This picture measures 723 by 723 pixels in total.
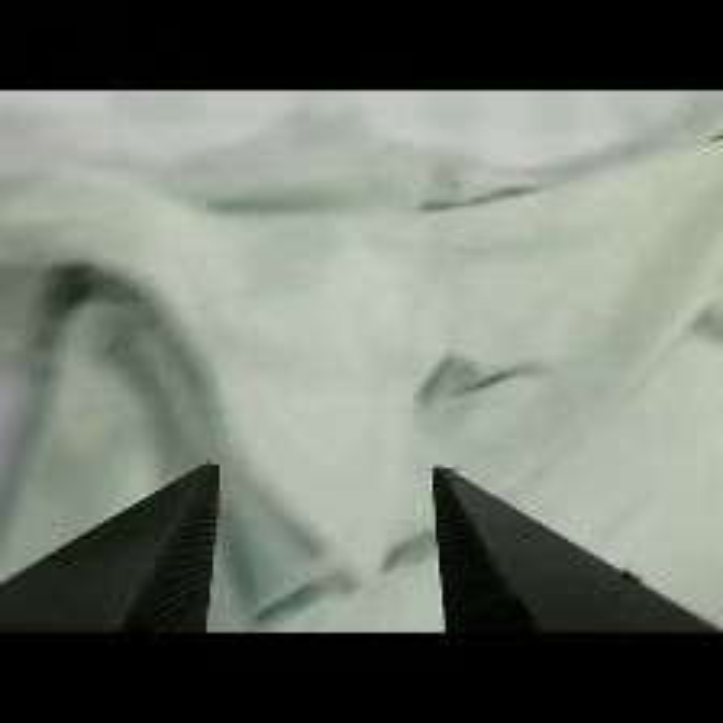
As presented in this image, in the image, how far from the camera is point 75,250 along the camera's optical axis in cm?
27.0

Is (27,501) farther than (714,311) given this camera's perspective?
No

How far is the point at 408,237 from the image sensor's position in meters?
0.361

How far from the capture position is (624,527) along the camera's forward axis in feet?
1.542

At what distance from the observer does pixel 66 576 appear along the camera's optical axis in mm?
77

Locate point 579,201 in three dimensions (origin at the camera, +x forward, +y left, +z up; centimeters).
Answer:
(43.6, -13.6, 9.7)

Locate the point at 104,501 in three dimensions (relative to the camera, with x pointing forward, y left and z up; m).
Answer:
(0.280, 0.084, -0.046)

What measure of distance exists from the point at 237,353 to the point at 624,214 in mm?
274

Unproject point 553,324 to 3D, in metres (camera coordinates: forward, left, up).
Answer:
(0.424, -0.118, 0.027)

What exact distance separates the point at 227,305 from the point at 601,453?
10.16 inches

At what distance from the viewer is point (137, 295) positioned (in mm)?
284

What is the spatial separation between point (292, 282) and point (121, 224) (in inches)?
2.96

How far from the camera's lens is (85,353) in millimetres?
274

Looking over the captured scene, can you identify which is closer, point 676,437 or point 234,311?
point 234,311

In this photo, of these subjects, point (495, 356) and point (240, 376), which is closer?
point (240, 376)

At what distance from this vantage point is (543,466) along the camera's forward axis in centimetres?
42.3

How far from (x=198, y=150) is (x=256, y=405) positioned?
102 mm

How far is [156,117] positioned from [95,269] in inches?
2.45

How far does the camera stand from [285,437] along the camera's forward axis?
0.324 metres

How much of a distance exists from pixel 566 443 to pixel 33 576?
1.284ft

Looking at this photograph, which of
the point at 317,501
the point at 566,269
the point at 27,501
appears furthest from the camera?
the point at 566,269

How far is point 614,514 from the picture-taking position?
0.464 m

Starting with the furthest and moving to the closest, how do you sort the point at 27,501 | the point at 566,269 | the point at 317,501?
1. the point at 566,269
2. the point at 317,501
3. the point at 27,501
